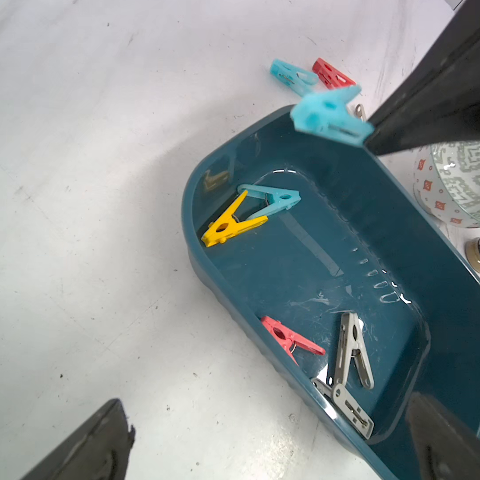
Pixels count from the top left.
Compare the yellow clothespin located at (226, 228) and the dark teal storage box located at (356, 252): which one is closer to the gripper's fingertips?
The yellow clothespin
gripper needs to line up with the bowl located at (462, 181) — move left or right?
Right
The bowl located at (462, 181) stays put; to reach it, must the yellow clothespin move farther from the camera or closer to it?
Farther
